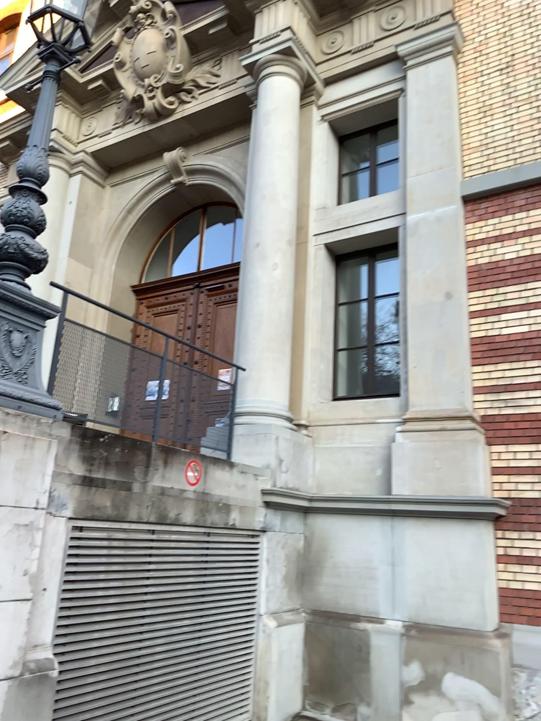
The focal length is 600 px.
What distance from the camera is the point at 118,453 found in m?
3.91

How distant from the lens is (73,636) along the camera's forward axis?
3508mm

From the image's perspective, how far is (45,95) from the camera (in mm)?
4184

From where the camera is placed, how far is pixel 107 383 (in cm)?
458

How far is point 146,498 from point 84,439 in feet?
2.36

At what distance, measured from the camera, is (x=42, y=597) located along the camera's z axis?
3.29 metres

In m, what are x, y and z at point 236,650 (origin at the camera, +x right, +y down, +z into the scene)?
(-0.26, 2.41, 4.83)

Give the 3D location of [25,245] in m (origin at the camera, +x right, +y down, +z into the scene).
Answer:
(-1.56, -0.69, 3.81)

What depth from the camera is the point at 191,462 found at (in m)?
4.53

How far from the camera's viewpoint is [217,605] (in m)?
4.67

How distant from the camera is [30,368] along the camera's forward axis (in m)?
3.63

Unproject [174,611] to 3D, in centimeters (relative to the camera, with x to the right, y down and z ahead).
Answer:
(-67, 184, 425)

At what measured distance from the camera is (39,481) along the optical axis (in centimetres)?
330

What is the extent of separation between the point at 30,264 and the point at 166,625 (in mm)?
2612
